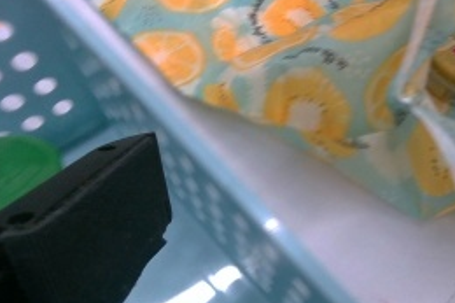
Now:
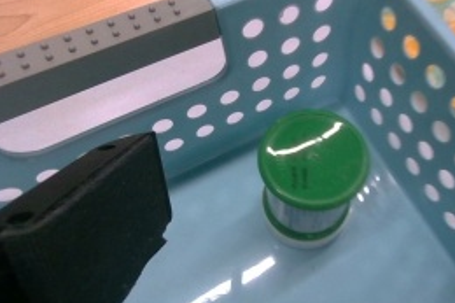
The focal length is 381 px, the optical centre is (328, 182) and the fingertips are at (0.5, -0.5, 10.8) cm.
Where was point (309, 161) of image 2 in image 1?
out of view
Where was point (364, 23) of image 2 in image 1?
[64, 47]
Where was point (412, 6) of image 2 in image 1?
[76, 32]
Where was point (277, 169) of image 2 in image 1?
out of view
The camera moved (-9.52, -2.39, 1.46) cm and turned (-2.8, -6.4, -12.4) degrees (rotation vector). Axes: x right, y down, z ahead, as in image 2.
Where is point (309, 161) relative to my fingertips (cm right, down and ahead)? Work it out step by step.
Same point in image 1: out of view, so can't triangulate
Depth by eye ~ 13.4 cm
Right of the camera = (x - centre x) * depth / focal length = (309 - 328) * 13.4 / 381 = -0.7 cm
Down from the camera = (y - centre y) * depth / focal length = (161 - 182) * 13.4 / 381 = -0.7 cm
Offset = (right, down, depth) - fingertips = (-0.7, -0.7, 13.4) - (0.5, -0.5, 10.8) = (-1.2, -0.2, 2.6) cm
Between the fingers? no
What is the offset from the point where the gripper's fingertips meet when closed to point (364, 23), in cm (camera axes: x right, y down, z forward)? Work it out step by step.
Same point in image 1: (64, 47)
Lens distortion: small
Without the rotation = (64, 47) rotated by (2.8, 6.4, 12.4) degrees = (152, -12)
Parallax in x = 152 - 364 = -212 px
Pixels from centre = 152 - 328 = -176 px
Depth = (focal length * move right - pixels from centre * move ahead) / parallax = (381 * (-9.52) - (-176) * 1.46) / (-212) = (-3627.12 - (-256.96)) / (-212) = -3370.16 / (-212) = 15.9 cm
Right of the camera = (x - centre x) * depth / focal length = (364 - 328) * 15.9 / 381 = 1.5 cm
Down from the camera = (y - centre y) * depth / focal length = (23 - 182) * 15.9 / 381 = -6.6 cm
Offset = (right, down, depth) - fingertips = (1.5, -6.6, 15.9) - (0.5, -0.5, 10.8) = (1.0, -6.1, 5.1) cm
Between the fingers? no
